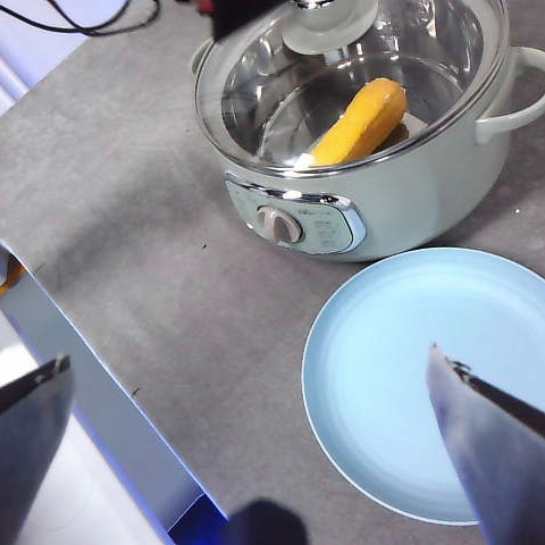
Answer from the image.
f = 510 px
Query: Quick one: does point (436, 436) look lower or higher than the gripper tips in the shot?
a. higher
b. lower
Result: b
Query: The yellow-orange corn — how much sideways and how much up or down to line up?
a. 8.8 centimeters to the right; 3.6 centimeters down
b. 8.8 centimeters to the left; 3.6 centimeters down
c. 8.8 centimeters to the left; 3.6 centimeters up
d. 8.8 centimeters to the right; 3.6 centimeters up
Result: d
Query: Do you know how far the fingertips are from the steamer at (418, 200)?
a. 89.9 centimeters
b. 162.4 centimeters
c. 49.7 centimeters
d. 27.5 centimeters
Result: d
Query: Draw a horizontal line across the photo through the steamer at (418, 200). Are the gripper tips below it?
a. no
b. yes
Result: b
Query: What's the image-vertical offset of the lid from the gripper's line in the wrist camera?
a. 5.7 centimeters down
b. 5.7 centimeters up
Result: b
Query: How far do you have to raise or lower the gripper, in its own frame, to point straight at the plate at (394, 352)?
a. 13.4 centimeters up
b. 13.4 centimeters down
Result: b
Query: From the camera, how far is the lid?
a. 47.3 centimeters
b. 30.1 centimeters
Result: a
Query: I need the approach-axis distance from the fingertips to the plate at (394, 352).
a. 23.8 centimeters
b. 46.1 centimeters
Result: a
